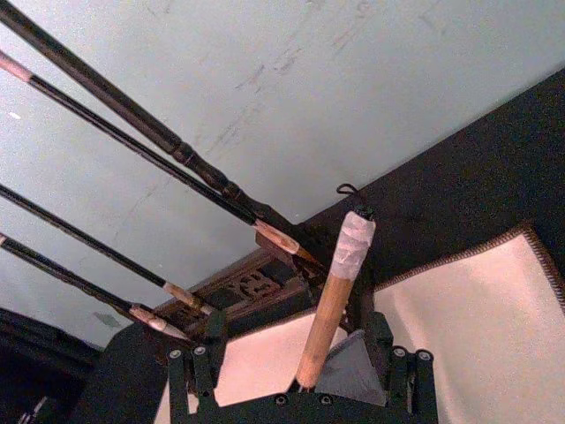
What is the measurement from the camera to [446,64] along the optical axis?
1.032ft

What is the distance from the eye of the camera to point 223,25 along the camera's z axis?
0.319 m

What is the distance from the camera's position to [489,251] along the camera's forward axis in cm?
24.8

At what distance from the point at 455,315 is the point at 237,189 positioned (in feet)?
0.574

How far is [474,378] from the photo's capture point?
0.209m

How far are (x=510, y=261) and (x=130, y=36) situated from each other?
0.382 meters

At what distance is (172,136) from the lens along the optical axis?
0.218m

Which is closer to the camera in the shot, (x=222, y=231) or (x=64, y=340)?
(x=222, y=231)

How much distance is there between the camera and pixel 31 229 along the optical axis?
60.9 cm

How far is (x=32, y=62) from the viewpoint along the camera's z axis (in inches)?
14.76

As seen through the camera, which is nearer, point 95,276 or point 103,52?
point 103,52

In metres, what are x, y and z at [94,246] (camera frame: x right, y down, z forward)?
(-0.161, 0.029, 0.298)

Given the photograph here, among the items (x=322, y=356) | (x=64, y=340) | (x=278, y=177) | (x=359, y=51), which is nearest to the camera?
(x=322, y=356)

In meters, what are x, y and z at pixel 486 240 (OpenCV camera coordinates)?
(0.153, 0.021, 0.255)

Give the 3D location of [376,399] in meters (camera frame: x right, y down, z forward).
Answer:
(0.055, 0.108, 0.198)

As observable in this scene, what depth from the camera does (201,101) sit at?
0.379 m

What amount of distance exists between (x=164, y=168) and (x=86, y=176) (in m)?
0.342

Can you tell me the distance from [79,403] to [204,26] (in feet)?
2.853

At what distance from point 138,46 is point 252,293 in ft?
0.886

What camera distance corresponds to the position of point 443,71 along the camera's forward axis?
0.319 metres

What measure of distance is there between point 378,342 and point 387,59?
26.8cm

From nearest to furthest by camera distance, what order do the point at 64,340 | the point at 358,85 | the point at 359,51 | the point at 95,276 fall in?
the point at 359,51 → the point at 358,85 → the point at 95,276 → the point at 64,340

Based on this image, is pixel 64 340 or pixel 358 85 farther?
pixel 64 340
